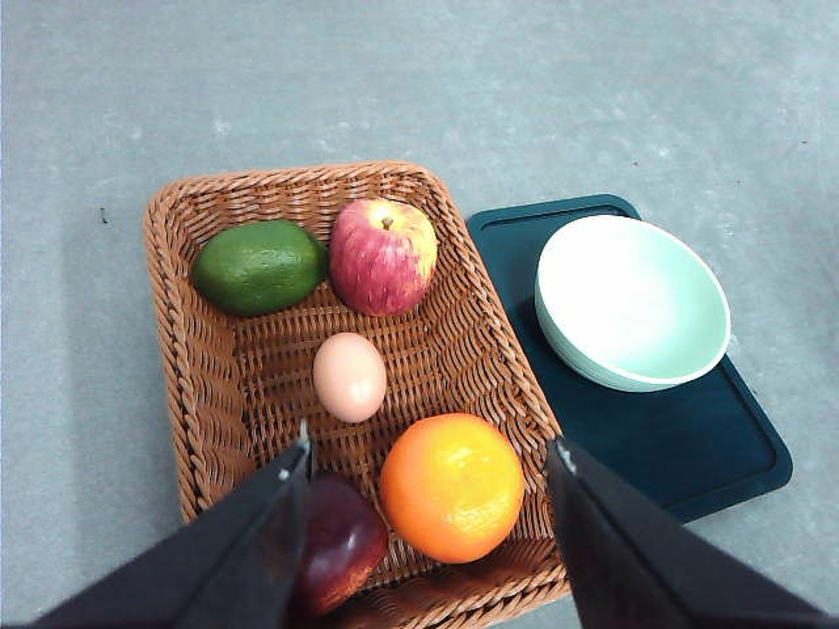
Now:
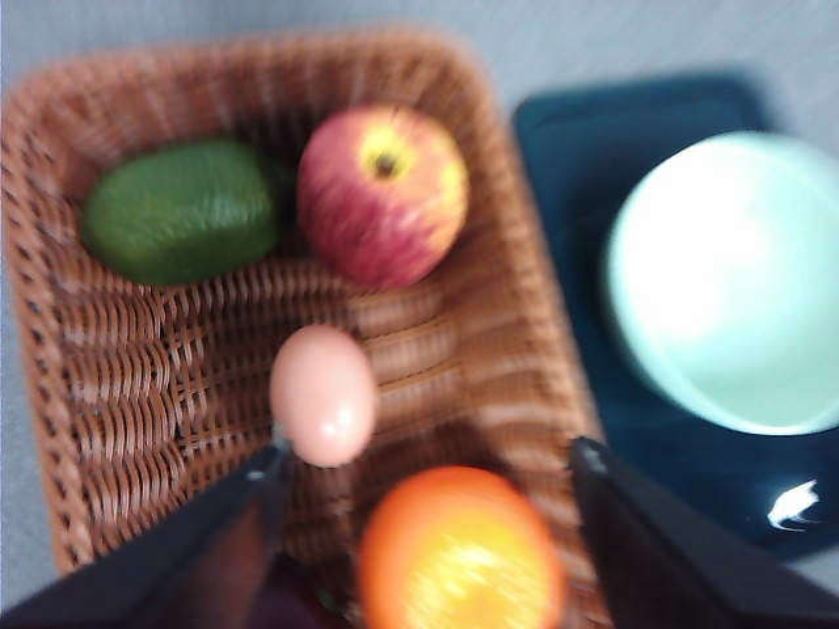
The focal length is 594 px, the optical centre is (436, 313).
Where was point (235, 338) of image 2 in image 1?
[283, 355]
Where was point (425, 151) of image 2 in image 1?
[411, 216]
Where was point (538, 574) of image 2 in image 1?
[510, 465]
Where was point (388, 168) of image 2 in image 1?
[388, 224]
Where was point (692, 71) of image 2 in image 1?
[582, 196]
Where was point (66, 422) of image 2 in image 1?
[185, 374]
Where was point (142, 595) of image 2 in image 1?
on the gripper
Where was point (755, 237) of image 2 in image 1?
[640, 285]
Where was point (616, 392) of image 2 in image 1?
[561, 393]
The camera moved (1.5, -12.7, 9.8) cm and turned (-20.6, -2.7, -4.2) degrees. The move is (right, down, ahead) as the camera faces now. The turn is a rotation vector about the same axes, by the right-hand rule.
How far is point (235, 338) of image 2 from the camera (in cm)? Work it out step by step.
Same point in image 1: (283, 355)
Lens distortion: small
Without the rotation = (283, 355) rotated by (20.6, 2.7, 4.2) degrees = (312, 126)
Parallax in y = 126 - 338 = -212 px
Pixels from centre = 126 - 313 = -187 px
Depth = (focal length * move down - pixels from centre * move ahead) / parallax = (594 * (-12.7) - (-187) * 9.8) / (-212) = (-7543.8 - (-1832.6)) / (-212) = -5711.2 / (-212) = 26.9 cm
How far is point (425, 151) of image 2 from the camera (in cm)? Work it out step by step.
Same point in image 1: (411, 216)
Lens distortion: small
Without the rotation = (411, 216) rotated by (20.6, 2.7, 4.2) degrees = (455, -29)
Parallax in y = -29 - 151 = -180 px
Pixels from centre = -29 - 313 = -342 px
Depth = (focal length * move down - pixels from centre * move ahead) / parallax = (594 * (-12.7) - (-342) * 9.8) / (-180) = (-7543.8 - (-3351.6)) / (-180) = -4192.2 / (-180) = 23.3 cm
